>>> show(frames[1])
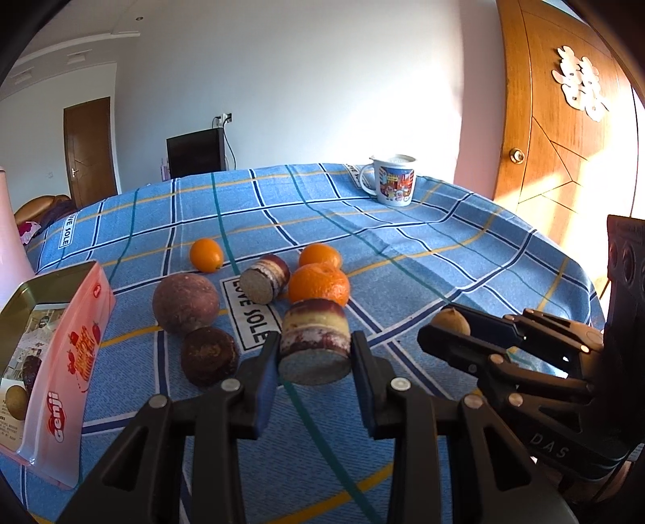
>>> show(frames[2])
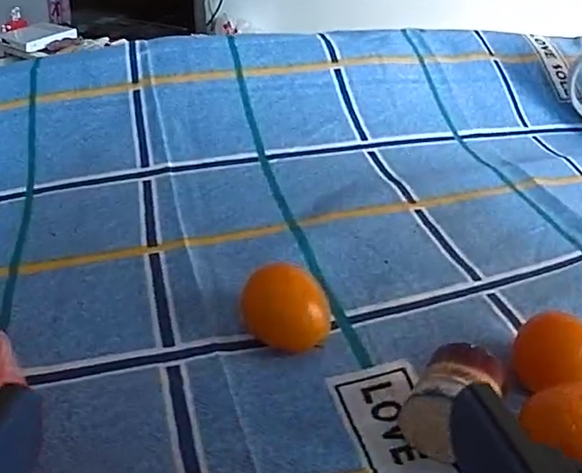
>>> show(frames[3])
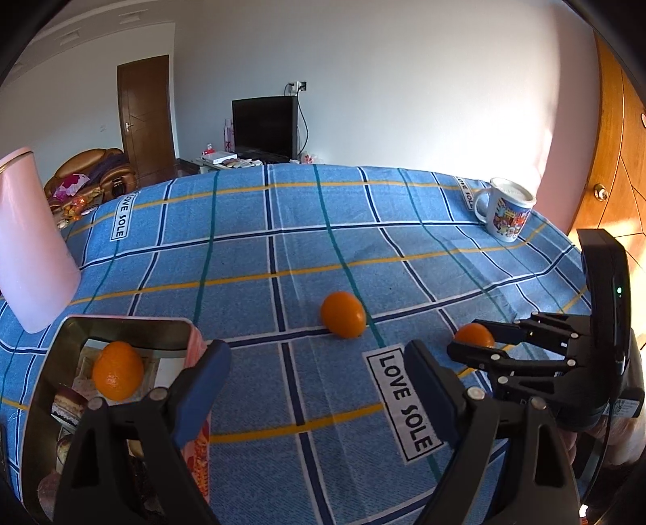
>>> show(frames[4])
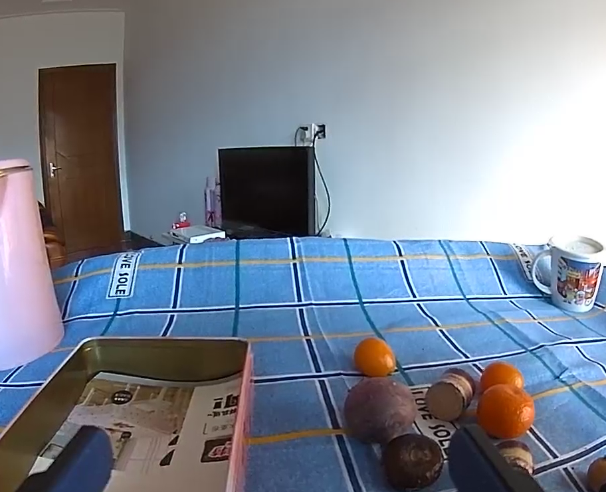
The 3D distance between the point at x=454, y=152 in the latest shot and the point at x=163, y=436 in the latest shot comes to 143.1 centimeters.
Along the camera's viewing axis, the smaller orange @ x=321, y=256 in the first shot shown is 21.8 centimeters out.
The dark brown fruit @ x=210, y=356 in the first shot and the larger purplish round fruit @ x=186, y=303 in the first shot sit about 3.9 centimeters from each other.
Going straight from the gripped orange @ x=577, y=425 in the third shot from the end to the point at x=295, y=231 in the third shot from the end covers 18.6 centimeters.
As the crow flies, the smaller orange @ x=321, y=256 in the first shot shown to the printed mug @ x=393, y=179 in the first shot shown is 30.7 centimeters.
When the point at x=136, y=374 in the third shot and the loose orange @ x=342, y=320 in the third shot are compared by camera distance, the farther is the loose orange @ x=342, y=320 in the third shot.
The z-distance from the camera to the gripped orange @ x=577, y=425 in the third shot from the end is 15.8 centimeters.
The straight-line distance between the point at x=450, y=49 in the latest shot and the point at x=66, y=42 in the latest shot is 400.8 centimeters.
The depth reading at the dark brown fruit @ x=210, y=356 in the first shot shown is 12.6 centimeters.
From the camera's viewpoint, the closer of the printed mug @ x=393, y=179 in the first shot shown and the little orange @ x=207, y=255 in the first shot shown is the little orange.
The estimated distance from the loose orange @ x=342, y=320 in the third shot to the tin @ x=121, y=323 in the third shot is 17.8 centimeters.
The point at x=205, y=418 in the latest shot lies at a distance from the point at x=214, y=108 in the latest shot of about 263.0 centimeters.
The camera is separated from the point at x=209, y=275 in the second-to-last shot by 25.0 centimeters.
